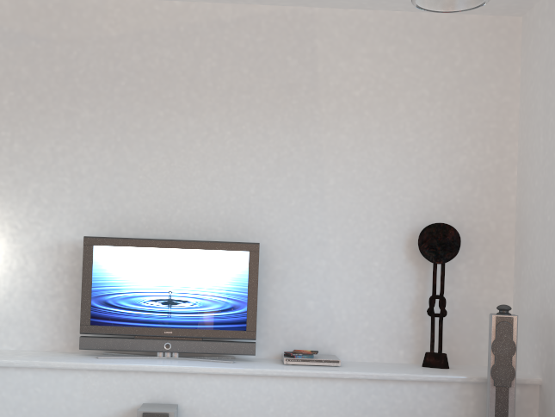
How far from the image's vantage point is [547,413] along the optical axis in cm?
537

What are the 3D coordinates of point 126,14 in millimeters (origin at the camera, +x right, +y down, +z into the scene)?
(-1215, -1560, 6237)

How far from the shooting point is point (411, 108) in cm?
628

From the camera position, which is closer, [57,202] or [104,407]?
[104,407]

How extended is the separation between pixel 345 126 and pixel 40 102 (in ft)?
8.06

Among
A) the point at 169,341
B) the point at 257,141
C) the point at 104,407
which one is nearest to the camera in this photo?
the point at 104,407

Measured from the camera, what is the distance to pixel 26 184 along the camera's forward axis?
6.10m

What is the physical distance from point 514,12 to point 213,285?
3.26 meters

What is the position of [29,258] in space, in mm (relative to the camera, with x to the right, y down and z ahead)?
(-1981, 402, 6050)

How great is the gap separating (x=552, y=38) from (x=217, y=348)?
3390 mm

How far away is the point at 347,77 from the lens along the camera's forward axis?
20.6 ft

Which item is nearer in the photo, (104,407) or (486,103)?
(104,407)

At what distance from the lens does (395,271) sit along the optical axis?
6172mm

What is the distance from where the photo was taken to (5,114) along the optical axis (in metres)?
6.13

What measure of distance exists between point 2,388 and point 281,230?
2.43 metres

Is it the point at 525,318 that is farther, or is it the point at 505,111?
the point at 505,111

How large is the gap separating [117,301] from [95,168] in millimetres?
1101

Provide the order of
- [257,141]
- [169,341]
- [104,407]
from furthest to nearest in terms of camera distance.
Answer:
1. [257,141]
2. [169,341]
3. [104,407]

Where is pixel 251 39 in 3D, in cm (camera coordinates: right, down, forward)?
(-21, -136, 626)

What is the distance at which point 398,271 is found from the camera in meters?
6.17

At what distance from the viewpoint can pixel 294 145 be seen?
20.4 feet

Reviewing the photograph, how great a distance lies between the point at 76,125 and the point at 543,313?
12.7ft

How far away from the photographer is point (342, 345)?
6.11 metres
